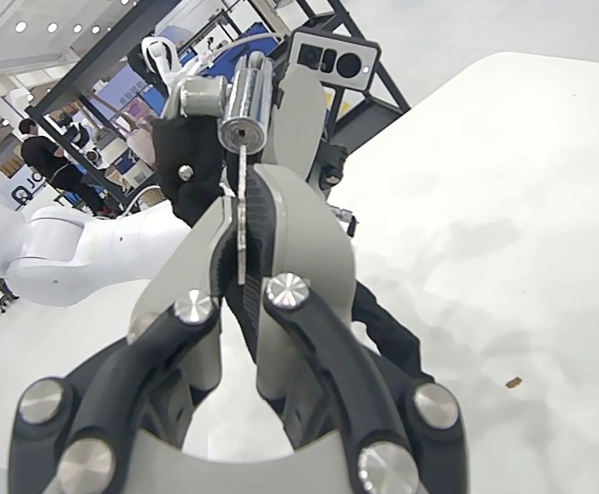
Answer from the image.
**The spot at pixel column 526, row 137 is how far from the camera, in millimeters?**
466 millimeters from the camera.

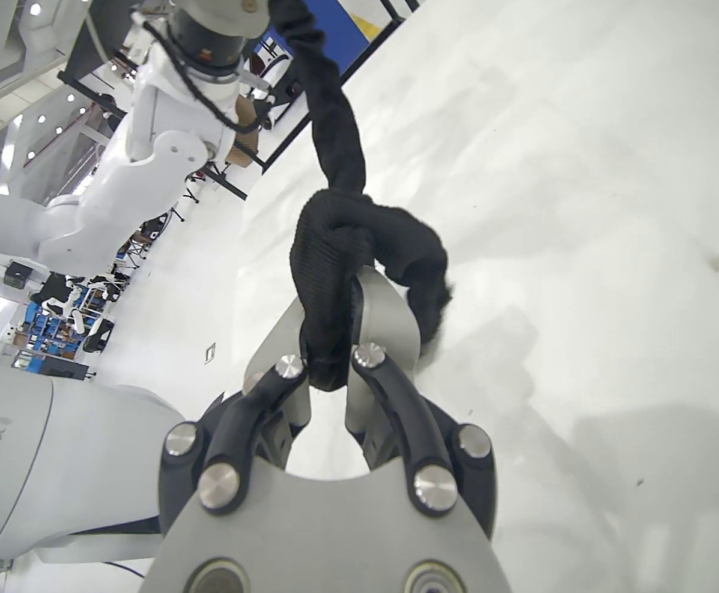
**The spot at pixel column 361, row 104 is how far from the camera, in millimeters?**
431 millimeters from the camera.

